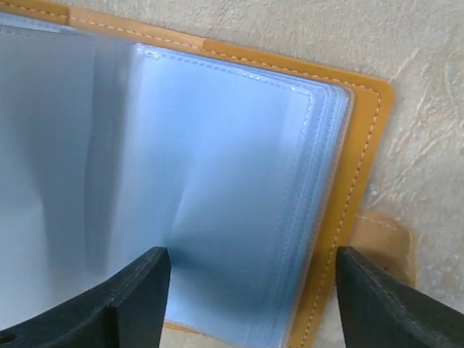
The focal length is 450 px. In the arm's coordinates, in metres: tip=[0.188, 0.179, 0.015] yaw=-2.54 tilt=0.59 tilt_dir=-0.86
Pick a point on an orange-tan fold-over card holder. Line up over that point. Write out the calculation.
Orange-tan fold-over card holder: at (383, 238)
Going straight down, the gripper lands at: (253, 249)
Gap right in the picture ≈ 0.045 m
Gap up in the picture ≈ 0.004 m
Picture right, in the arm's axes = (cos(yaw), sin(yaw)) = (cos(-2.54), sin(-2.54)) = (-0.824, -0.566)
Picture up, in the arm's axes = (-sin(yaw), cos(yaw)) = (0.566, -0.824)
Move = gap right · picture right + gap up · picture up = 0.045 · (-0.824, -0.566) + 0.004 · (0.566, -0.824) = (-0.035, -0.029) m
Target = tip + move = (0.188, 0.179) + (-0.035, -0.029) = (0.153, 0.150) m
Distance to move = √((-0.035)² + (-0.029)²) = 0.045 m
Lined up to begin with (within 0.02 m)? 0.045 ≥ 0.02, so no
